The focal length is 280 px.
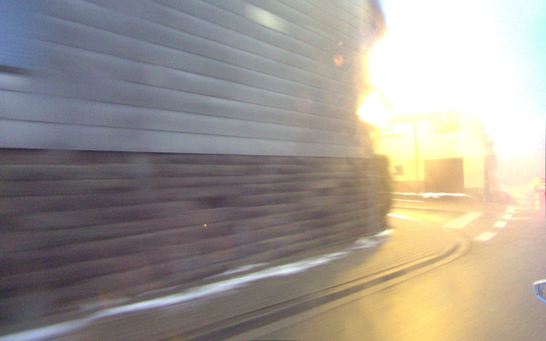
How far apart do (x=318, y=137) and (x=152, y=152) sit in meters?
3.26

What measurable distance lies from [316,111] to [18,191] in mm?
4672

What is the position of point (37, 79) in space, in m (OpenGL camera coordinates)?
(-2.41, 0.91, -2.85)

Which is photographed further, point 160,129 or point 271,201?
point 271,201

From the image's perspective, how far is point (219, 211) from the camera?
4.18 m

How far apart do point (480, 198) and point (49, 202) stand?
75.9ft

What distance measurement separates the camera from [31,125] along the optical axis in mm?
2823

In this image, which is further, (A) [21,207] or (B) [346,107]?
(B) [346,107]

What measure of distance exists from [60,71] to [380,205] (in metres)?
7.41

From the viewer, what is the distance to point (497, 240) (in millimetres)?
6639

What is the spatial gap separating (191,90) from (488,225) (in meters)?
9.67

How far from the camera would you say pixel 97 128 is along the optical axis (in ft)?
10.4

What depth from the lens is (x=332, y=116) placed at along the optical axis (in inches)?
238

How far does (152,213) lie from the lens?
3.55 m

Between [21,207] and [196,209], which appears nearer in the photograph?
[21,207]

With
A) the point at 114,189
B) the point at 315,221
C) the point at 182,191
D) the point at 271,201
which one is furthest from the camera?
the point at 315,221

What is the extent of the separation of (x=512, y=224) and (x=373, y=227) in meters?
5.51

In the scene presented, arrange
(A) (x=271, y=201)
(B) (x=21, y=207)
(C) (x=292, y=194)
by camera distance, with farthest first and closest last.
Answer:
(C) (x=292, y=194) → (A) (x=271, y=201) → (B) (x=21, y=207)

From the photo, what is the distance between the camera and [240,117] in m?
4.46

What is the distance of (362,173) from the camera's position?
6.72m

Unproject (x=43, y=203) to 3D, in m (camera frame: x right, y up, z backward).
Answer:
(-2.38, -0.30, -2.87)

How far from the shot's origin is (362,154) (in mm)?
6744

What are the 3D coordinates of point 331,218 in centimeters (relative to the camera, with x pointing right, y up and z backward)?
(119, -94, -595)
